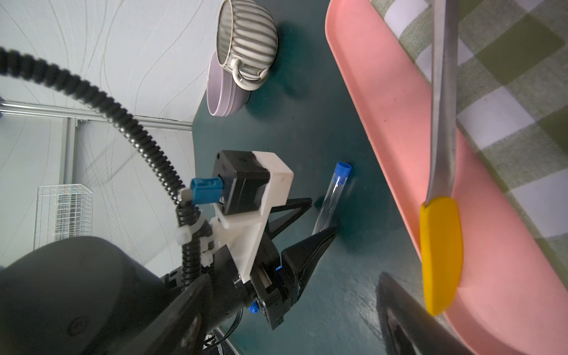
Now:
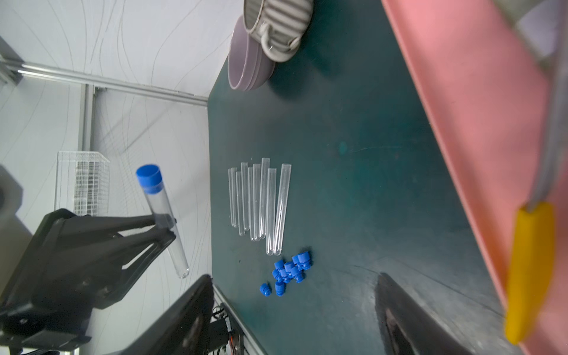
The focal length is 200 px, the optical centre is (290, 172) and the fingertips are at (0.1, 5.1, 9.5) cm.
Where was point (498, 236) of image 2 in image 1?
[421, 227]
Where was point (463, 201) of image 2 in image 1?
[395, 201]
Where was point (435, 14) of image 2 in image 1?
[366, 51]
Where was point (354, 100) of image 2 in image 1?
[316, 121]
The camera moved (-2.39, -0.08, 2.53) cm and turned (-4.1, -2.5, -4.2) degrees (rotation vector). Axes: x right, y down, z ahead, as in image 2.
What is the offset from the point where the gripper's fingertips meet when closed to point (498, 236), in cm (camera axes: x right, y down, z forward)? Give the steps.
Match in image 1: (421, 227)
Lens distortion: small
Without the rotation = (421, 227) rotated by (4.1, 2.5, 4.2) degrees = (427, 223)
Disparity in x = 427 - 498 = -71 px
Pixels from centre = 427 - 290 = 137 px
Depth = (focal length * move right - pixels from centre * move ahead) / disparity = (200 * (-2.39) - 137 * 2.53) / (-71) = (-478 - 346.61) / (-71) = -824.61 / (-71) = 11.6 cm
Right of the camera ≈ 12.1 cm
Down from the camera ≈ 3.5 cm
From the fingertips = (right, down, depth) - fingertips = (12.1, 3.5, 11.6) - (0.1, 5.1, 9.5) = (12.0, -1.6, 2.1) cm
Between the fingers? no
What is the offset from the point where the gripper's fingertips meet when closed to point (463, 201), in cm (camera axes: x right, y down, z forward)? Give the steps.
Match in image 1: (395, 201)
Lens distortion: small
Without the rotation = (395, 201) rotated by (4.1, 2.5, 4.2) degrees = (403, 195)
Disparity in x = 403 - 463 = -60 px
Pixels from centre = 403 - 290 = 113 px
Depth = (focal length * move right - pixels from centre * move ahead) / disparity = (200 * (-2.39) - 113 * 2.53) / (-60) = (-478 - 285.89) / (-60) = -763.89 / (-60) = 12.7 cm
Right of the camera = (x - centre x) * depth / focal length = (463 - 290) * 12.7 / 200 = 11.0 cm
Down from the camera = (y - centre y) * depth / focal length = (201 - 172) * 12.7 / 200 = 1.8 cm
From the fingertips = (right, down, depth) - fingertips = (11.0, 1.8, 12.7) - (0.1, 5.1, 9.5) = (10.9, -3.3, 3.2) cm
Between the fingers? no
